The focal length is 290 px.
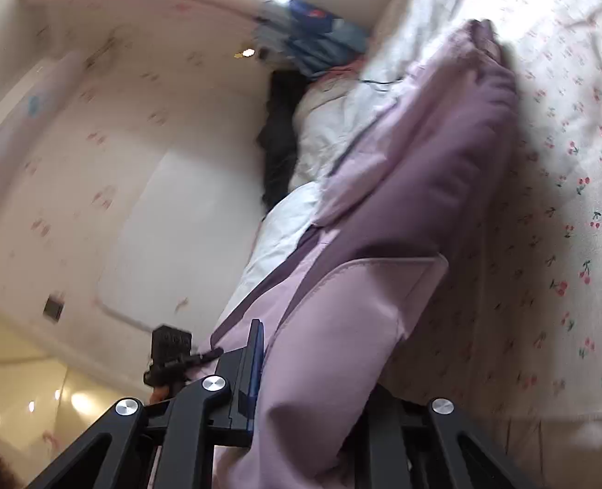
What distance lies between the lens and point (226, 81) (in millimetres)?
1464

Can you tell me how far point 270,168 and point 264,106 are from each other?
0.54 metres

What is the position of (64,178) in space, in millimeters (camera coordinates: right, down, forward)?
(-1132, -337, 1006)

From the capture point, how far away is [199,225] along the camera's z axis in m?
1.21

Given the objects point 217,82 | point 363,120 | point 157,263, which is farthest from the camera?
point 217,82

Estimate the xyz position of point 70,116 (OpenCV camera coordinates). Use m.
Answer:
(-1.248, -0.733, 1.075)

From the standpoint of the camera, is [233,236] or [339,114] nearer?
[339,114]

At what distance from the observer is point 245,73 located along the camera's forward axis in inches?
54.91

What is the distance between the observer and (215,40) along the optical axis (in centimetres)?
119.2

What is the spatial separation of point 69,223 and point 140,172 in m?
0.42

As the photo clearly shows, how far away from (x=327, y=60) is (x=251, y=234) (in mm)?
874

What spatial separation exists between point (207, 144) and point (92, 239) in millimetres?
721

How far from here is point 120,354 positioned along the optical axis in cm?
94.9

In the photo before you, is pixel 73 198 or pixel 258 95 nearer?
pixel 73 198

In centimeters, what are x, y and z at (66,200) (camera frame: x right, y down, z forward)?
(-108.5, -22.4, 99.4)

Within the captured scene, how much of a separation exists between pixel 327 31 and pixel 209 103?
773 mm

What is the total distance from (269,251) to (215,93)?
107.9cm

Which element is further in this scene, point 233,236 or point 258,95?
point 258,95

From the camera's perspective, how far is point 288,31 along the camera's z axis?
0.98 metres

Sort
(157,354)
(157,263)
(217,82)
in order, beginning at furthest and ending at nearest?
(217,82) > (157,263) > (157,354)

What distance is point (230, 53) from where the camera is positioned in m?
1.27

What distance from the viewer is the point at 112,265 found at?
1.03 metres

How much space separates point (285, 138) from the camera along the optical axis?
1.17 metres
